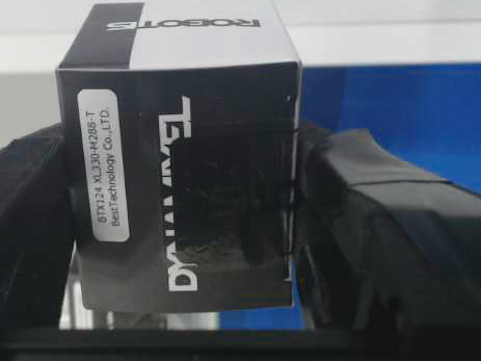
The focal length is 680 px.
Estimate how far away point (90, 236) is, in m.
0.141
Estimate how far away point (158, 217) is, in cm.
13.7
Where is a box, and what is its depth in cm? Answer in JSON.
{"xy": [180, 95], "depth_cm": 12.4}
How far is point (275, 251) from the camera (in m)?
0.140
